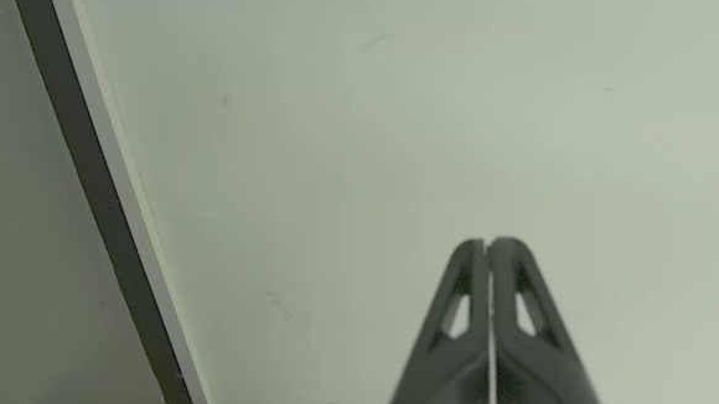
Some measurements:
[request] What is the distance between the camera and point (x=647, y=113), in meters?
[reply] Estimated at 0.602 meters.
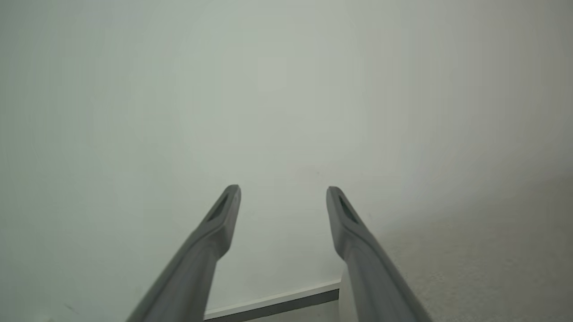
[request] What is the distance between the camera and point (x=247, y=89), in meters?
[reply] Estimated at 0.545 meters.
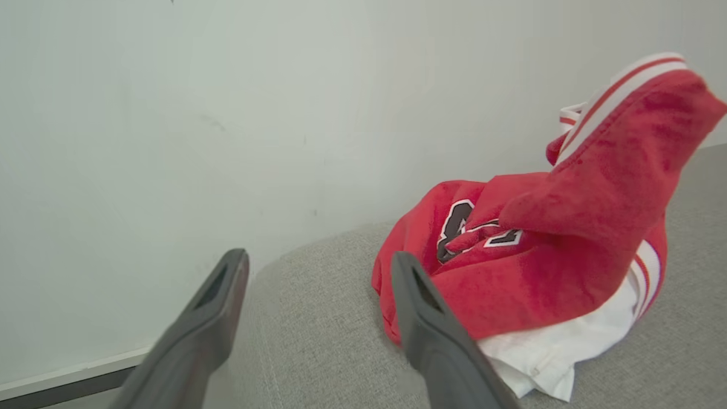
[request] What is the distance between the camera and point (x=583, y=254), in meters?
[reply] Estimated at 0.182 meters.
